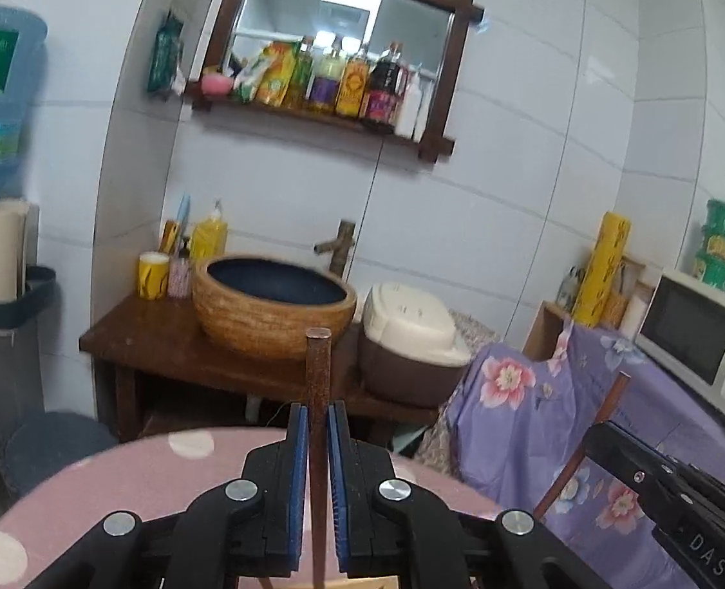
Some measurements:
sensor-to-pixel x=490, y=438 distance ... 792 mm
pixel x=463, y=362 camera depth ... 770 mm
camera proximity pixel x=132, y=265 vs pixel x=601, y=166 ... pixel x=132, y=265
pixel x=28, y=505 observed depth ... 287 mm
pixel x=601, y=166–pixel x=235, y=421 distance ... 1449 mm
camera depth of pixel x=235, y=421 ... 968 mm
